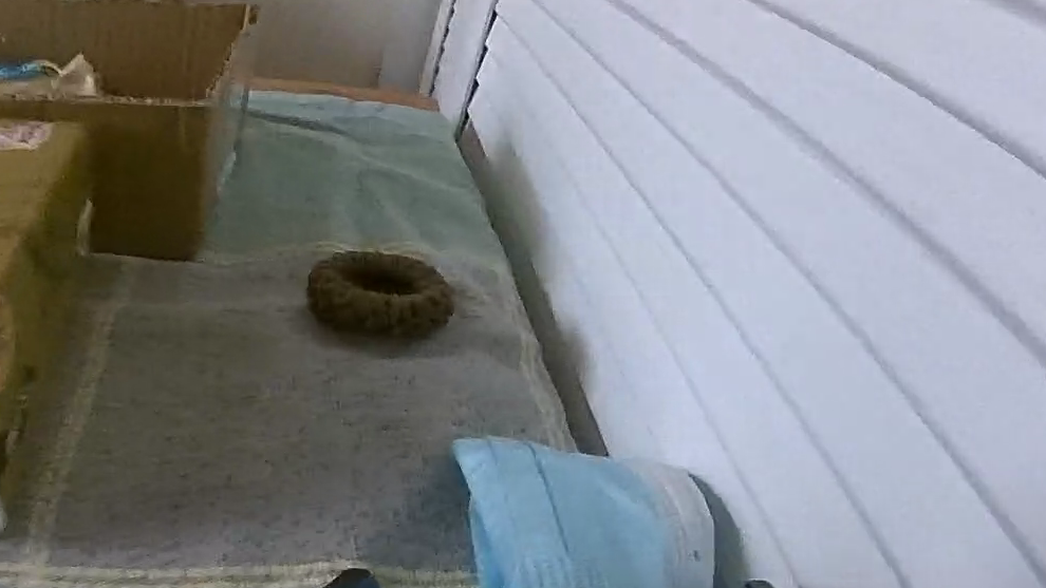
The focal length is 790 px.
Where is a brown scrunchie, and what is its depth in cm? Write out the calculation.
Location: (360, 290)
Endpoints: (307, 285), (453, 303)
Size in the image = √((453 − 307)² + (303 − 285)²) = 147 px
Physical size ≈ 4.6 cm
Distance from the camera = focal length × physical size / size in the image = 790 × 4.6 / 147 = 24.7 cm
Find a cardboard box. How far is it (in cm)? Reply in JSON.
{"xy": [172, 67], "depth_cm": 32.2}
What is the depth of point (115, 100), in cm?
21.5
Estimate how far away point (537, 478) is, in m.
0.182
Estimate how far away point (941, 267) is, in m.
0.131
